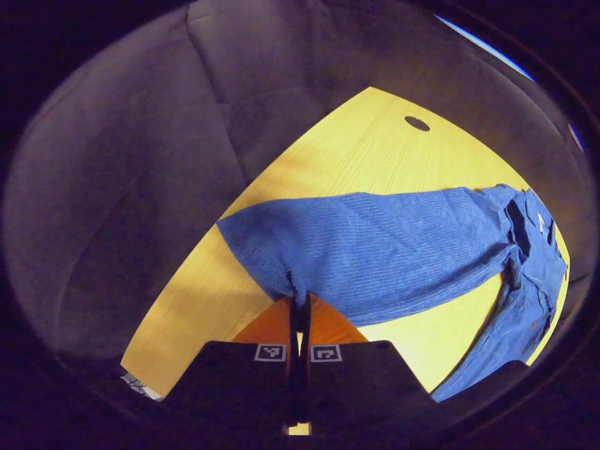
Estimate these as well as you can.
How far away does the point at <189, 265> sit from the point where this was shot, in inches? 6.6 inches.
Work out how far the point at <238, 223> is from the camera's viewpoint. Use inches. 7.3 inches.
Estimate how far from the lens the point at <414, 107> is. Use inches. 12.8 inches.
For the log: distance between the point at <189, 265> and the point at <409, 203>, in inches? 9.8 inches.
